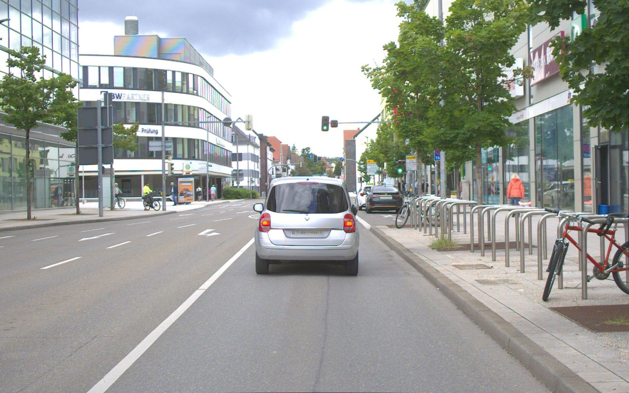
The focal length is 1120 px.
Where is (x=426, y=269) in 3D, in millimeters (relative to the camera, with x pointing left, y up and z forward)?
(-1944, -1300, 19225)

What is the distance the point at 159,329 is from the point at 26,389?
3.32 m

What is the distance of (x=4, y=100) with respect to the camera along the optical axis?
4454 cm

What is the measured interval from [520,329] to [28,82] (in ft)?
134

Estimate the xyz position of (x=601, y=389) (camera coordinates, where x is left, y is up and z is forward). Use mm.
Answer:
(-2033, -1374, 7882)

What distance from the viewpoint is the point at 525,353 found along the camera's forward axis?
9.58m

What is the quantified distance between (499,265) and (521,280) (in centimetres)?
281

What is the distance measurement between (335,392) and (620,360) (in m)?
2.39

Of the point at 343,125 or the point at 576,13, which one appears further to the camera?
the point at 343,125

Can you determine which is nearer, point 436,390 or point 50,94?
point 436,390

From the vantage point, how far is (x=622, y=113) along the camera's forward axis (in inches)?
450

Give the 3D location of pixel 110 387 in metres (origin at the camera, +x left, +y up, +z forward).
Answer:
(1.50, -1.44, 8.33)

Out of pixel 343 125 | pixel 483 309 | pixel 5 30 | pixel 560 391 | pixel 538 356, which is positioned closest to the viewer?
pixel 560 391

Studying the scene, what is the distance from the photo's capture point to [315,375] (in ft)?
29.2

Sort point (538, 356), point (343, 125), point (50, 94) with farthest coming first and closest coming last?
point (343, 125), point (50, 94), point (538, 356)

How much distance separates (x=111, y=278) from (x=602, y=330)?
955cm

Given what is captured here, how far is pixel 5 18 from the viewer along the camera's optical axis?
4086 centimetres

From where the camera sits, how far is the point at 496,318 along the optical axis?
38.6 feet

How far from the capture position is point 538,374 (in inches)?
353

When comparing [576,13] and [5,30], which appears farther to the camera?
[5,30]

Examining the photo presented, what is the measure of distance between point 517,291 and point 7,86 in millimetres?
34224

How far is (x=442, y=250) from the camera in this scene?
2259 cm

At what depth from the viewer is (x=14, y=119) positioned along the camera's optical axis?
48.2m
